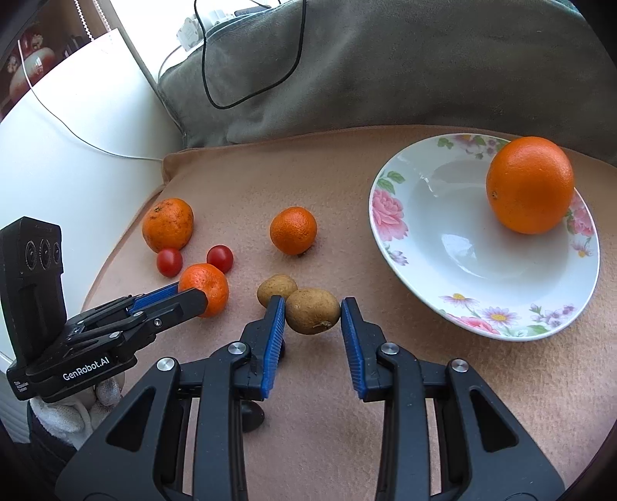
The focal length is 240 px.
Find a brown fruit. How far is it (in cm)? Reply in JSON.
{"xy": [311, 310], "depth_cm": 11.6}
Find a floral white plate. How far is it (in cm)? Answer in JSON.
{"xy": [498, 282], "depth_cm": 11.0}
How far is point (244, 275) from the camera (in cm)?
19.4
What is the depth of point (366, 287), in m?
0.149
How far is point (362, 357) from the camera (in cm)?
7.5
